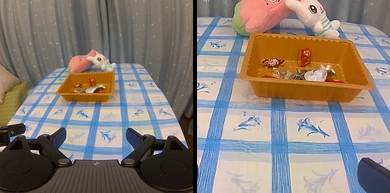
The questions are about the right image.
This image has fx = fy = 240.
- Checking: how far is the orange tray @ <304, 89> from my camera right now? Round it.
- Approx. 49cm
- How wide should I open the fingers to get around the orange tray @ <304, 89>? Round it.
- Approx. 28cm
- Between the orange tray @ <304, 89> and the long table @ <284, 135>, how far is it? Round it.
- Approx. 11cm
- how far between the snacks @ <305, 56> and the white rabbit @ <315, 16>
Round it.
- Approx. 17cm
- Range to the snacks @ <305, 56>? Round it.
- Approx. 61cm
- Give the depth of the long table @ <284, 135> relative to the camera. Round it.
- Approx. 44cm
